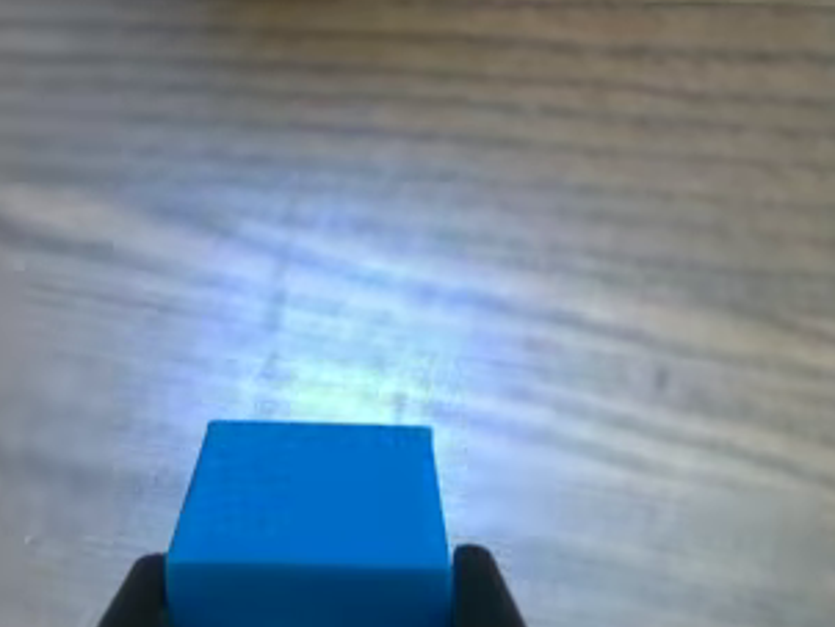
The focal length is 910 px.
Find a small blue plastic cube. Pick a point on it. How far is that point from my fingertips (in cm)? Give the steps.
Where the fingertips would meet: at (289, 614), depth ≈ 9.9 cm
Small blue plastic cube: at (311, 551), depth ≈ 8.5 cm
Forward = object depth - fingertip depth = 8.5 - 9.9 = -1.4 cm
Right of the fingertips ≈ 0.2 cm
Down from the fingertips ≈ -1.0 cm
Total distance = √(forward² + right² + down²) = √((-1.4)² + 0.2² + (-1.0)²) = 1.7 cm
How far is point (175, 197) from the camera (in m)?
0.229
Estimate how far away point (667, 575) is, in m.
0.246
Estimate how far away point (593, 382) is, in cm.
23.3
